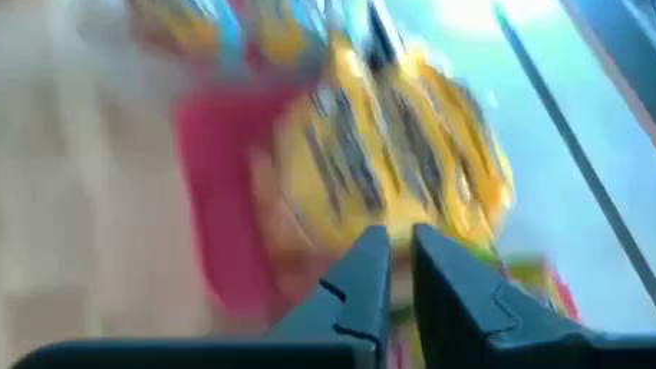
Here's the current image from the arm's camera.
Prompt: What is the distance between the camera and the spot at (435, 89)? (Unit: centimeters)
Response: 29 cm

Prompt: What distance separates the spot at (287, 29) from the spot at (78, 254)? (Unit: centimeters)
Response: 18 cm

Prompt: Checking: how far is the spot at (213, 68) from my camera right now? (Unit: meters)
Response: 0.29 m

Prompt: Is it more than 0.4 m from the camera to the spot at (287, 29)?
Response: no

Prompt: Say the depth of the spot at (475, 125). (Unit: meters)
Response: 0.28 m

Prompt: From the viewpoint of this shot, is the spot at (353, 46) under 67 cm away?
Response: yes

